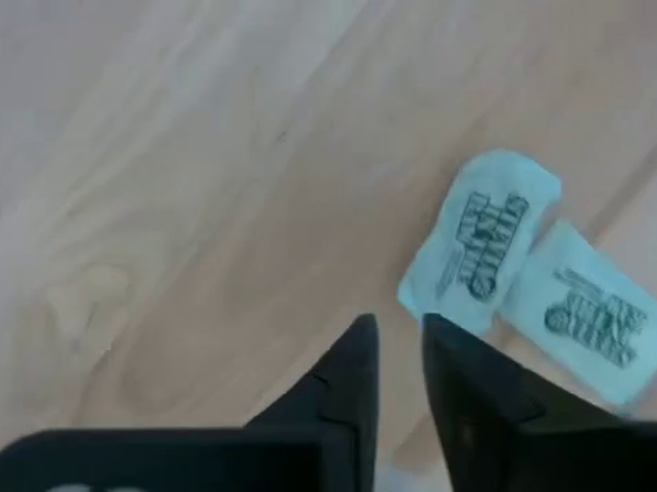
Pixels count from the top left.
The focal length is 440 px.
**farther from camera: the spot at pixel (x=49, y=365) than the spot at pixel (x=490, y=403)? Format: JSON**
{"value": true}

**Has the spot at pixel (x=47, y=207) got more than 20 cm of space between it and the camera? Format: JSON**
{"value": false}

**which is nearer, the spot at pixel (x=260, y=151) or the spot at pixel (x=530, y=373)
Format: JSON**
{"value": "spot at pixel (x=530, y=373)"}

